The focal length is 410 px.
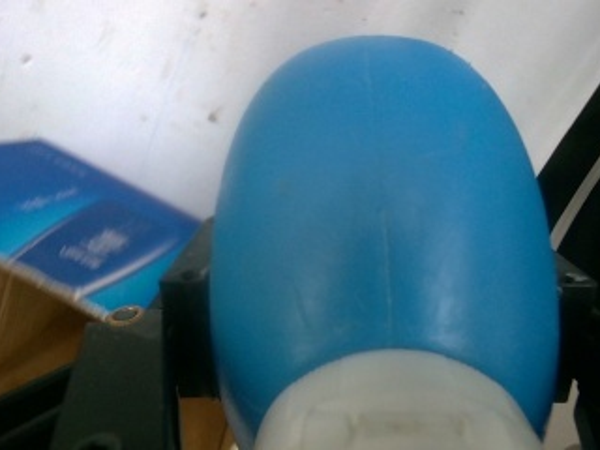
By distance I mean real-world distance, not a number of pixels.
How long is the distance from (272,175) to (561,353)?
66mm

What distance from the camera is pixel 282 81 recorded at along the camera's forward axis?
0.083 m

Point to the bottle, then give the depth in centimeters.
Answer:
(379,188), 6.7 centimeters

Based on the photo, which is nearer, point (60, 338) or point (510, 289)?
point (510, 289)

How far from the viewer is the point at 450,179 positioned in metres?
0.068

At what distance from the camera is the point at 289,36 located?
1.021ft

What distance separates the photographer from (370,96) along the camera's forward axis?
0.248 feet

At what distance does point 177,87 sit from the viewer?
0.330 metres

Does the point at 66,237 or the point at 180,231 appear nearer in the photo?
the point at 66,237

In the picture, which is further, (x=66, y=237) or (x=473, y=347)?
(x=66, y=237)

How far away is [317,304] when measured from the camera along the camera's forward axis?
63 mm

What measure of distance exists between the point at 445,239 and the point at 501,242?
0.40 inches

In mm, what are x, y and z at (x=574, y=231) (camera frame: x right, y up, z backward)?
(281, -7, -402)

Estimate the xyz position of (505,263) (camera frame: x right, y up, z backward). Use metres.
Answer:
(0.034, -0.006, -0.065)

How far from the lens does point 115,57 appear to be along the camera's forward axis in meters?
0.327

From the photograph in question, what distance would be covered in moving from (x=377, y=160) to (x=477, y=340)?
0.033 m

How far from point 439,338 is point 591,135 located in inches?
16.86

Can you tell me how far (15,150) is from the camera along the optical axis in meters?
0.311
